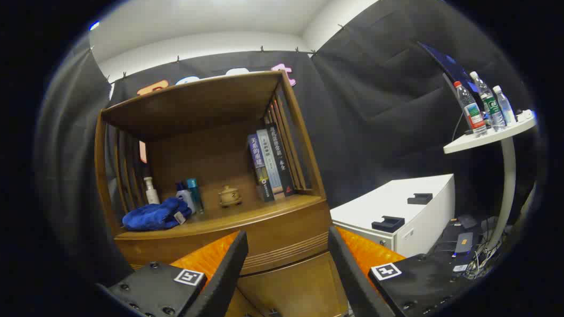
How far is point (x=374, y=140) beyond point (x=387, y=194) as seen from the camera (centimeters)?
Roughly 53.6 cm

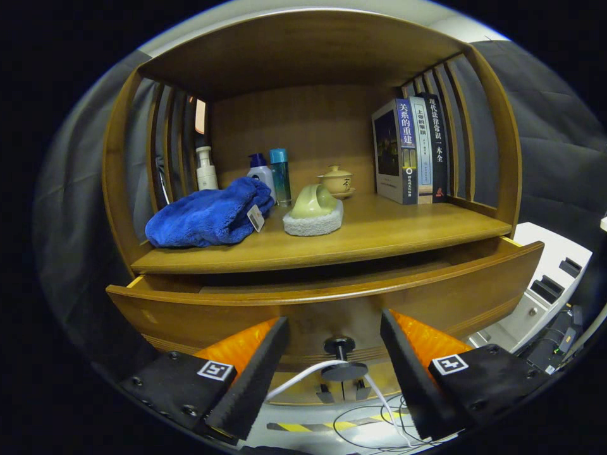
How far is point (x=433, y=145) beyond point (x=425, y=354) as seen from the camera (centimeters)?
Roughly 25.4 cm

